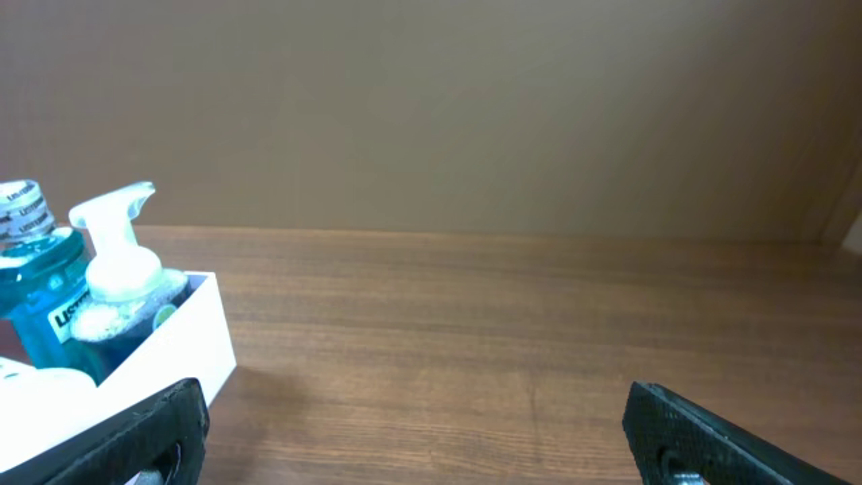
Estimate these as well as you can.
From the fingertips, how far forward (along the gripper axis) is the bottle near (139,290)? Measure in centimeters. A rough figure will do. 17 centimeters.
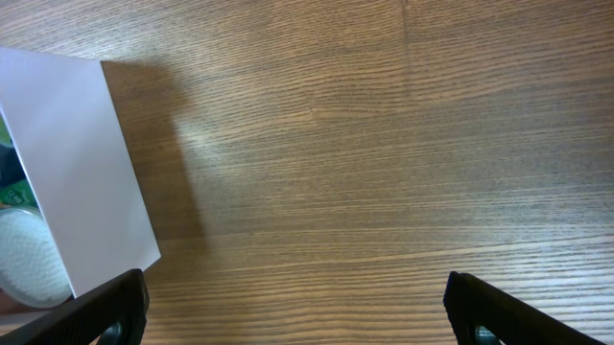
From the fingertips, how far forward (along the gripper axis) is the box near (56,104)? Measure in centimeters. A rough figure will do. 15 centimeters.
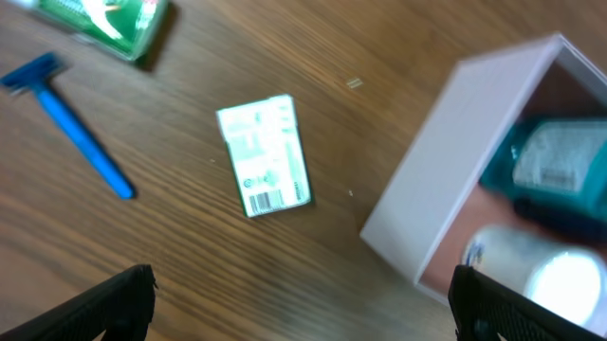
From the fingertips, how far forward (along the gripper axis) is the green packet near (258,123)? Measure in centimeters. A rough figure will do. 15 centimeters.
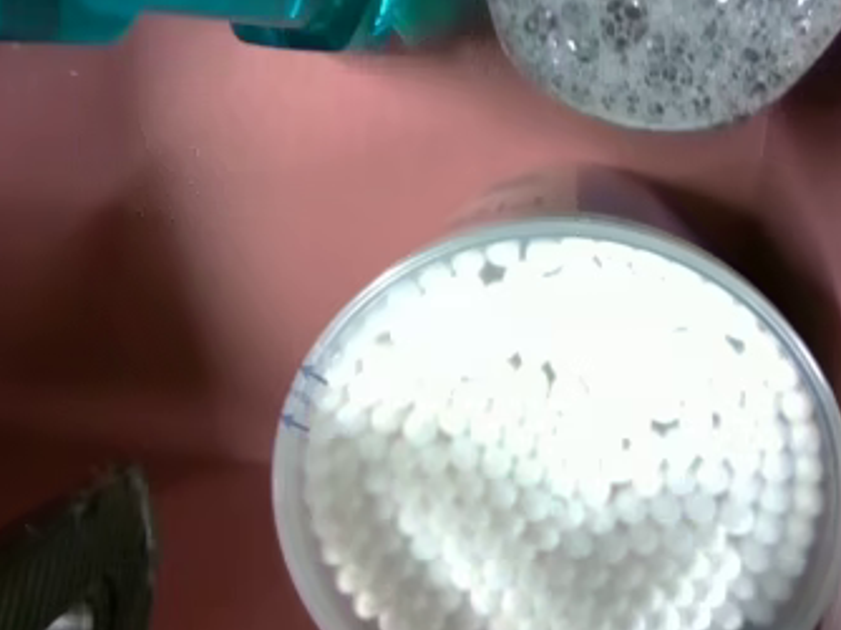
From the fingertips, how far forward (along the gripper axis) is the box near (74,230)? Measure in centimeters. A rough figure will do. 10 centimeters.
